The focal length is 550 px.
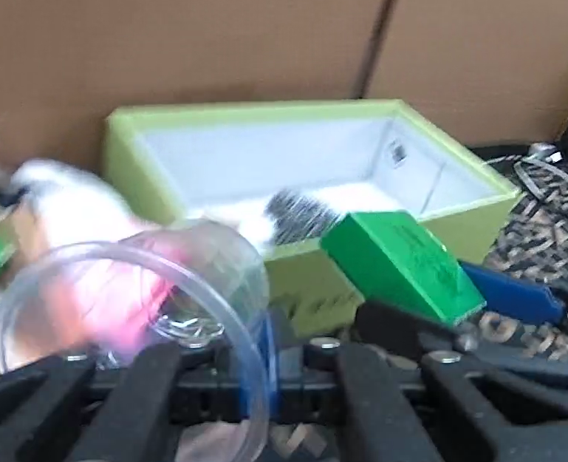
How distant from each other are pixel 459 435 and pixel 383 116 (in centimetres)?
46.3

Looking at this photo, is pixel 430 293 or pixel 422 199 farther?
pixel 422 199

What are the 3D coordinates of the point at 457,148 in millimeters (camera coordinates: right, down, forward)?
(154, -70, 466)

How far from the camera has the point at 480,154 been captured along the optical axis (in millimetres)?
734

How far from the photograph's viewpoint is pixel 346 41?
46.5 cm

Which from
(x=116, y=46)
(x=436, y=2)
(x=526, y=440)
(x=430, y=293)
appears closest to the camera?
(x=526, y=440)

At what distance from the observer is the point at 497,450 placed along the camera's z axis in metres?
0.066

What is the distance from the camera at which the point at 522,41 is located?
2.079 feet

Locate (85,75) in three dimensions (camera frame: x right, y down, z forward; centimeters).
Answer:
(-13.2, -10.2, 33.9)

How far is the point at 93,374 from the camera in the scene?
0.309 ft

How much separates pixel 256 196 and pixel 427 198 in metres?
0.160

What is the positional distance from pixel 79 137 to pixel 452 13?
1.289 ft

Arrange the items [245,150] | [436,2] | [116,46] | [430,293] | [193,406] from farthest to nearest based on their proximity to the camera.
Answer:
[436,2] → [245,150] → [116,46] → [430,293] → [193,406]

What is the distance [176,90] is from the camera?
0.392 m

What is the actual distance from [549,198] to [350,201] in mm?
339

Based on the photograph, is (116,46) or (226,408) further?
(116,46)

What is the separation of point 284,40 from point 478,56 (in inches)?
11.48

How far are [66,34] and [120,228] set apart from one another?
0.129 m

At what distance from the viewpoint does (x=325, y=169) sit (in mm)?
509

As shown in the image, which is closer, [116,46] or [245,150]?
[116,46]

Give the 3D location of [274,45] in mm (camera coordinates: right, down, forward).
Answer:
(-7, -148, 422)

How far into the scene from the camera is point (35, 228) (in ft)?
0.920

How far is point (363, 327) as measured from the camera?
197mm
